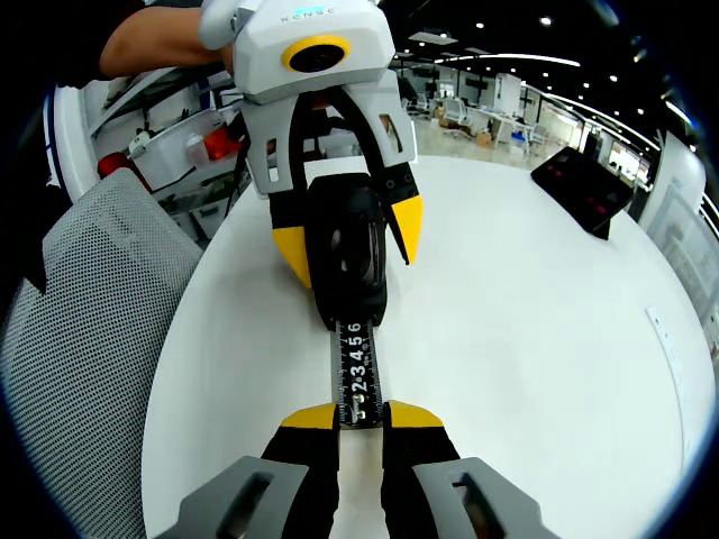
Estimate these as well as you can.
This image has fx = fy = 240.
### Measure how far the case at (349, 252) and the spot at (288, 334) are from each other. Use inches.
Roughly 3.1 inches.

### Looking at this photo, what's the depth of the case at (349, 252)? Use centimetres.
The case at (349, 252) sits about 12.5 centimetres away.

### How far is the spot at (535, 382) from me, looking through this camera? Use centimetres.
It's about 12.5 centimetres away.

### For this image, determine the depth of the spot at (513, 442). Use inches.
Its depth is about 3.9 inches.

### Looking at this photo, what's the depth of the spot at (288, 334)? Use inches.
6.4 inches from the camera.

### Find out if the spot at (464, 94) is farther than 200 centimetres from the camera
yes

